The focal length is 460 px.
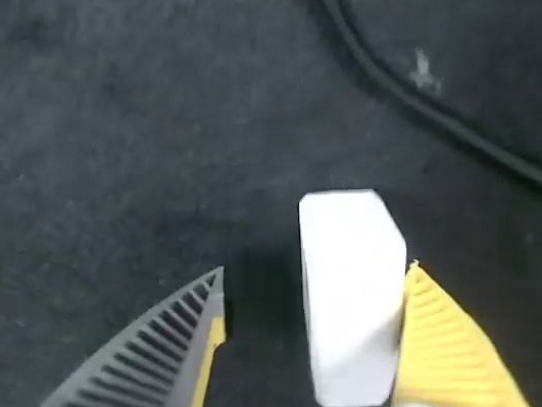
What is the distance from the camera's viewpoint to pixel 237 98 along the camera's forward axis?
113 millimetres

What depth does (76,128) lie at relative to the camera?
115 mm

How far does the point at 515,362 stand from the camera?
0.146m

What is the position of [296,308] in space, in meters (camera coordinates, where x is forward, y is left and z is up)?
(0.137, -0.008, -0.031)

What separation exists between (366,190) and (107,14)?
7.6 centimetres

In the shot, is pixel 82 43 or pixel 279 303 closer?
pixel 82 43

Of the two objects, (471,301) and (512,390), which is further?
(471,301)

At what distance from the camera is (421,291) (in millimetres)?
113

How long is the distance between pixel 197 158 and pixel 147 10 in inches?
1.41

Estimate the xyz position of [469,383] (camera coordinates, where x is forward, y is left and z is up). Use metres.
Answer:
(0.086, -0.036, -0.033)

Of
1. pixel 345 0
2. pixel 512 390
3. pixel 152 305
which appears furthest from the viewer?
pixel 152 305

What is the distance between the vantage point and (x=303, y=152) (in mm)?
118

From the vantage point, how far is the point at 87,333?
0.453 ft

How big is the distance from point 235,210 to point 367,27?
0.055m

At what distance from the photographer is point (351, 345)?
10.3cm

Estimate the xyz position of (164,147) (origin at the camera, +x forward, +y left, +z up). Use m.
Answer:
(0.117, 0.027, 0.014)

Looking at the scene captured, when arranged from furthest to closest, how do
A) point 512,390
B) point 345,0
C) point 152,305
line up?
point 152,305 > point 345,0 > point 512,390

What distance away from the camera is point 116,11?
0.105 m

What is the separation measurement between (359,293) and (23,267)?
94mm

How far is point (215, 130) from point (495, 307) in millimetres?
96

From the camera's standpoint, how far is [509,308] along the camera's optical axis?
5.44 inches

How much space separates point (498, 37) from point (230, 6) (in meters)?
0.062

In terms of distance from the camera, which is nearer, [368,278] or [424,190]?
[368,278]
